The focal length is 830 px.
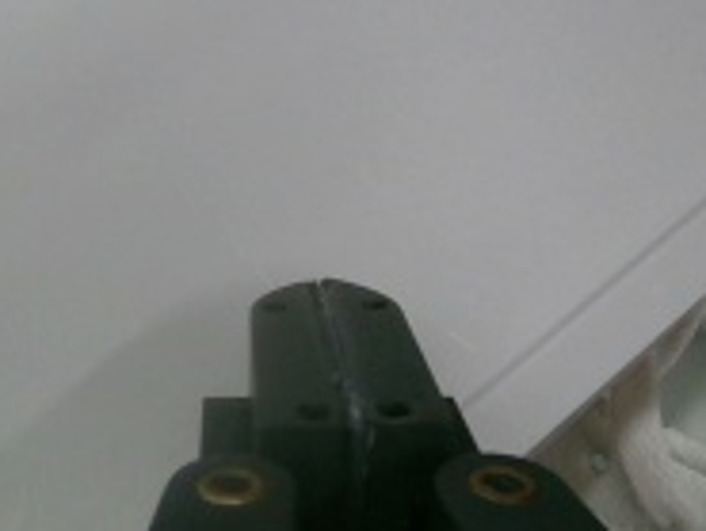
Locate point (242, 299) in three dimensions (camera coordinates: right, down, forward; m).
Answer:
(-0.017, 0.005, 0.121)

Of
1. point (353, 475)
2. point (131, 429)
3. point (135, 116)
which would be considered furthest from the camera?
point (135, 116)

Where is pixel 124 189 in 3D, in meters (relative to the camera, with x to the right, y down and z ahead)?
(-0.037, -0.012, 0.129)

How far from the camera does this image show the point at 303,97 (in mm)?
140

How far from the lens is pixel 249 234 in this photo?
127mm

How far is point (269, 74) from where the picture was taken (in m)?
0.142

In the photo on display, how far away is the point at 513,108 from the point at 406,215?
0.028 meters

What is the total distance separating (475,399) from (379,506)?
4.2cm

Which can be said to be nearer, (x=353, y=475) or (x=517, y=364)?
(x=353, y=475)

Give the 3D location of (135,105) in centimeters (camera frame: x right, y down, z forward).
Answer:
(-3.7, -2.7, 13.7)

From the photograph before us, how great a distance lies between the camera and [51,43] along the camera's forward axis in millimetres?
142

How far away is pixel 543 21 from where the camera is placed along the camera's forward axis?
152mm

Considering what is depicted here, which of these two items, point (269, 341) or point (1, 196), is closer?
point (269, 341)

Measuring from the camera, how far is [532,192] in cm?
13.4

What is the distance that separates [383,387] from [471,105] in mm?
74

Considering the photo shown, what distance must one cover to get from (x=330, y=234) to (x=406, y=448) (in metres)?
0.057

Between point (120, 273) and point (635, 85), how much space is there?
9.0 cm

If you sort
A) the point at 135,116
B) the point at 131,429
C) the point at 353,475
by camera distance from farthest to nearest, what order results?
1. the point at 135,116
2. the point at 131,429
3. the point at 353,475

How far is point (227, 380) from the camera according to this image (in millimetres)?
115

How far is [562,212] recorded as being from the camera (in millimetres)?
132

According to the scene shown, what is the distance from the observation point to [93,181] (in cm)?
12.9

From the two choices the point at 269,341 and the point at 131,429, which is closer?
the point at 269,341
